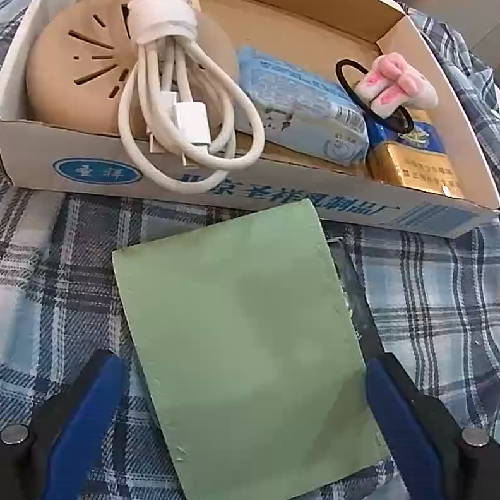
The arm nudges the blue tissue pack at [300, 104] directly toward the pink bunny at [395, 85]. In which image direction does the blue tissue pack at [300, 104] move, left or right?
Right.

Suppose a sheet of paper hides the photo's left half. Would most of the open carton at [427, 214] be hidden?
No.

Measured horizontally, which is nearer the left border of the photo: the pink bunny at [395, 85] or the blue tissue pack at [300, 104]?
The blue tissue pack.

